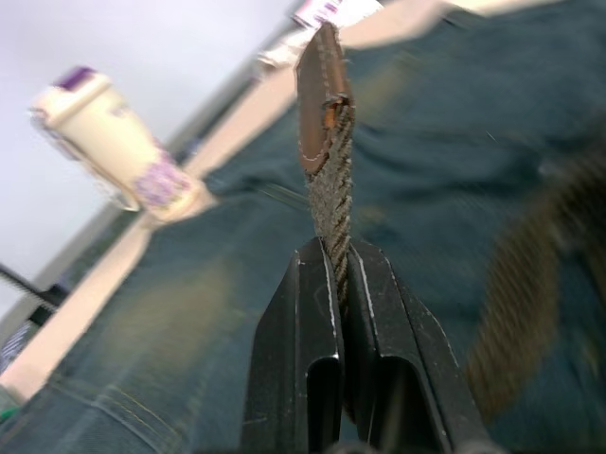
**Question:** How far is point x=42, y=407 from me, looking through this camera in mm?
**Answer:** 298 mm

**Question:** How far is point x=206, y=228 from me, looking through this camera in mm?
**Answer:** 340 mm

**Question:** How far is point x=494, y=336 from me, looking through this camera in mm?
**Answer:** 140 mm

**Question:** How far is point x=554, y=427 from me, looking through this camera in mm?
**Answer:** 113 mm

